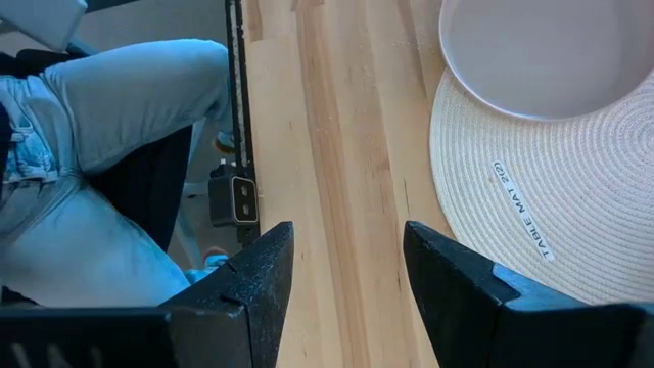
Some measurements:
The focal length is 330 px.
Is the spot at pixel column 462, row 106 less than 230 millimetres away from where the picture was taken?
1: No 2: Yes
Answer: 1
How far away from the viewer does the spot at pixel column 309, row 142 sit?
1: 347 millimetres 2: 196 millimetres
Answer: 1
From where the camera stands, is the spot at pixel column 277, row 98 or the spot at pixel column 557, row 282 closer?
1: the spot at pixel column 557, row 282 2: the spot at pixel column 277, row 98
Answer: 1
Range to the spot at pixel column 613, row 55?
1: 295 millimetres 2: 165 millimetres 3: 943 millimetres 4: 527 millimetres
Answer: 1
